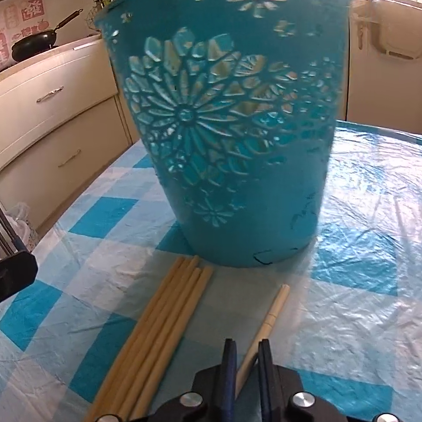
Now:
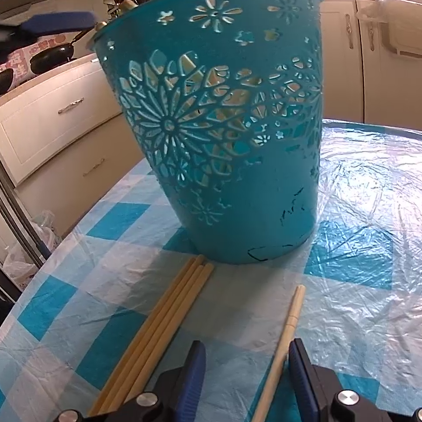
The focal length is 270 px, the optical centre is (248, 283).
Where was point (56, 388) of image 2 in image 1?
[48, 405]
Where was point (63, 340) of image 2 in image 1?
[50, 351]
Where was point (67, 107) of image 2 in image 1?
[45, 96]
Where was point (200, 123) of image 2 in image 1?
[223, 116]
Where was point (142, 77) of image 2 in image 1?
[161, 58]
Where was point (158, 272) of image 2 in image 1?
[153, 274]
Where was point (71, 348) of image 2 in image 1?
[60, 360]
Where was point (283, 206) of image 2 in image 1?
[295, 210]
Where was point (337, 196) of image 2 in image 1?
[336, 197]
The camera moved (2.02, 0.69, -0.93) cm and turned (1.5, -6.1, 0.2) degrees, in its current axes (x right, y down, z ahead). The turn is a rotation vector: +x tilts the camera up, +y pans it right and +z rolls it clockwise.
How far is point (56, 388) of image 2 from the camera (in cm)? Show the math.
In image 1: (48, 405)
Lens distortion: too large to triangulate
Depth by eye ≈ 13.2 cm
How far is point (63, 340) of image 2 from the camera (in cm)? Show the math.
In image 1: (50, 351)
Lens distortion: too large to triangulate
Depth by eye ≈ 15.7 cm
